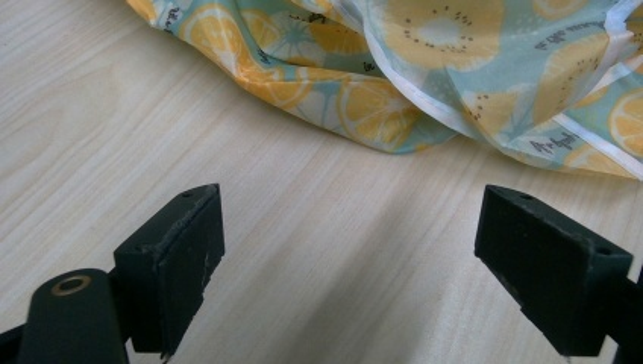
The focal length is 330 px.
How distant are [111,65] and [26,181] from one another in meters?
0.065

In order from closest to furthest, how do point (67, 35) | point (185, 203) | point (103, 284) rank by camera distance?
point (103, 284)
point (185, 203)
point (67, 35)

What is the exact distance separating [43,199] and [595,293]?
0.186 metres

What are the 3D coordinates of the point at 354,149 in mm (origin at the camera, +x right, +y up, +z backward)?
(15, 15, -155)

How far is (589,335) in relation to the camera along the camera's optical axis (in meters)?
0.066

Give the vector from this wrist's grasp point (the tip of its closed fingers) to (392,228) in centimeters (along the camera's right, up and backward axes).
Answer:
(2.1, -1.2, -2.9)

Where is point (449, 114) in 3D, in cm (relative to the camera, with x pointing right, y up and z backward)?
(4.5, 2.4, -11.6)

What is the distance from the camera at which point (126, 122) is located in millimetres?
152

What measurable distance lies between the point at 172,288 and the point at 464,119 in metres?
0.104

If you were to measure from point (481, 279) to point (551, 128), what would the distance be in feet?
0.231

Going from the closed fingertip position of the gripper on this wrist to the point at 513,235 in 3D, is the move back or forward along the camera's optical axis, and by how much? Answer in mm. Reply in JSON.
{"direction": "back", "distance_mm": 32}

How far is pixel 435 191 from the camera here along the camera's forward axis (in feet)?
0.492

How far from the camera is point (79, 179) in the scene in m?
0.141

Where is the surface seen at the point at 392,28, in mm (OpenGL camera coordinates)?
(25, 55, -116)

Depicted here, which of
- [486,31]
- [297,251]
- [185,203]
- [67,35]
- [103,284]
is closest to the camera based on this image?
[103,284]

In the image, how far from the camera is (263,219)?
0.140m

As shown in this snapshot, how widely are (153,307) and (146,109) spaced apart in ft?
0.394

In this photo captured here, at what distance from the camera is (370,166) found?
15.2 centimetres

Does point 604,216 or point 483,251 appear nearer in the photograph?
point 483,251

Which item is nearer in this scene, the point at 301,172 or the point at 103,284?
the point at 103,284

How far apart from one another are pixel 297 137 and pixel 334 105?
0.026 metres

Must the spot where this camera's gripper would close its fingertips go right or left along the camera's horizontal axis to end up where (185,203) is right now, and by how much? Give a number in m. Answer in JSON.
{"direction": "left", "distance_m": 0.043}

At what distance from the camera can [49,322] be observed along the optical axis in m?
0.051

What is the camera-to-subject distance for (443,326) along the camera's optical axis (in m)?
0.130

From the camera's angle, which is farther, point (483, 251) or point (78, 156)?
point (78, 156)

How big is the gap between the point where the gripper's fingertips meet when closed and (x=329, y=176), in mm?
37

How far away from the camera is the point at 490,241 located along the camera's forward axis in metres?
0.090
